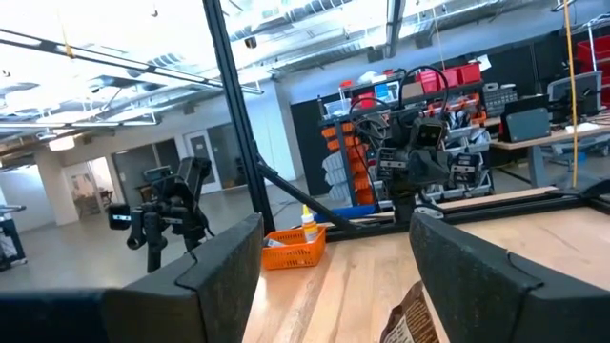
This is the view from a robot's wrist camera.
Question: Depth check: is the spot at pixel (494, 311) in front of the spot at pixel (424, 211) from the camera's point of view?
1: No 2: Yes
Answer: 2

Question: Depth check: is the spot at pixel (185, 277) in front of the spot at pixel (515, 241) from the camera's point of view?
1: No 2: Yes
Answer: 2

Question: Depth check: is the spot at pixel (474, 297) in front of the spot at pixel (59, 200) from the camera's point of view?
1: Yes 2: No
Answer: 1

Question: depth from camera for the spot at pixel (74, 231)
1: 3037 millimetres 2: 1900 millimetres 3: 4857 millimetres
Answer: 3

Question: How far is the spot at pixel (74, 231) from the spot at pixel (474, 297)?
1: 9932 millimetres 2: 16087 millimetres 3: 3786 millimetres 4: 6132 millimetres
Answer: 4

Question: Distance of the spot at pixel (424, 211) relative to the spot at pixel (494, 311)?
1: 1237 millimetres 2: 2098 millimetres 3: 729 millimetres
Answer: 3

